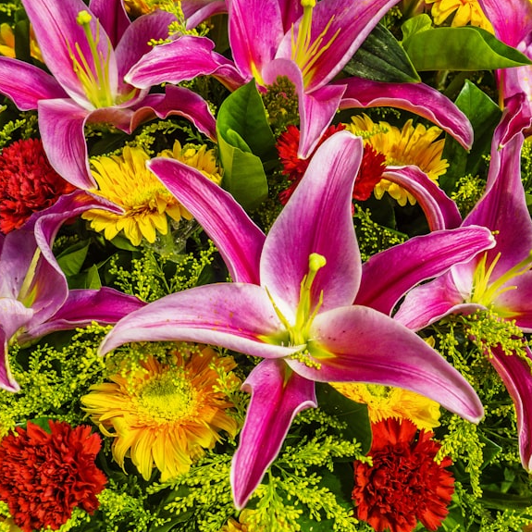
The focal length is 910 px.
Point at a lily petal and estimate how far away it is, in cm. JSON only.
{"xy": [207, 320], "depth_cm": 44.1}
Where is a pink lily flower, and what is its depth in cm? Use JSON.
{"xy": [305, 302], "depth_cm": 47.3}
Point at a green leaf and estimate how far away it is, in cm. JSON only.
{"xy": [460, 50], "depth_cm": 52.4}
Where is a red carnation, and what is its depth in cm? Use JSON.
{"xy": [46, 474], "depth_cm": 47.2}
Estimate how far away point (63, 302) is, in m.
0.473
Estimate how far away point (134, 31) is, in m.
0.538
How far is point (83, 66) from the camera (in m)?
0.540
